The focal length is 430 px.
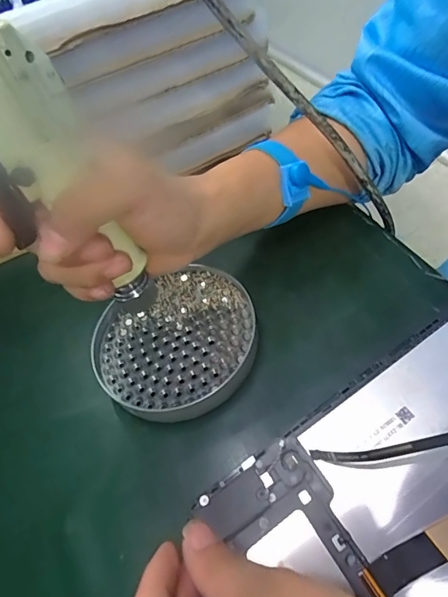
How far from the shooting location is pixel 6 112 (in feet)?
0.596

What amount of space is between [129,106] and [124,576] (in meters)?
0.328

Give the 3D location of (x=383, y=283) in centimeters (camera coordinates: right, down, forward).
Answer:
(12.1, -1.2, 31.7)

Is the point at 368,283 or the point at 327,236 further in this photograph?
the point at 327,236

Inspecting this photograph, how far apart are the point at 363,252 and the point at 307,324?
82 mm

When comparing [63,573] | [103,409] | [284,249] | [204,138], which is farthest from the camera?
[204,138]

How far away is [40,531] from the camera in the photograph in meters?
0.275

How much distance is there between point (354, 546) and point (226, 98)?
1.191 ft

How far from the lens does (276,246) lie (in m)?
0.354

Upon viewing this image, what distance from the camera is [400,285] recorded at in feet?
1.023

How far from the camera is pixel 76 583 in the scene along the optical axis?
25.6cm

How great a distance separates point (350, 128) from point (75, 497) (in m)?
0.316

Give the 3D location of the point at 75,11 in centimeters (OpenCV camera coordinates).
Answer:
(-10.6, -20.5, 29.2)

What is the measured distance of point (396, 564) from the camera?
203 millimetres

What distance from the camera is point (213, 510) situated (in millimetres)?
231

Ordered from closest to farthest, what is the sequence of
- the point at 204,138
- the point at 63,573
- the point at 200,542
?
the point at 200,542
the point at 63,573
the point at 204,138

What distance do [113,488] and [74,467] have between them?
0.031m

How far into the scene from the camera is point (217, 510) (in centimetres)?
23.0

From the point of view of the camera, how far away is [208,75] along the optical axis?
1.204ft

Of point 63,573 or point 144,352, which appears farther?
point 144,352

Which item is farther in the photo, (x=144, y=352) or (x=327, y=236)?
(x=327, y=236)

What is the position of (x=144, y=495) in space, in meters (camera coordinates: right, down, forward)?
(-0.045, 0.113, 0.268)
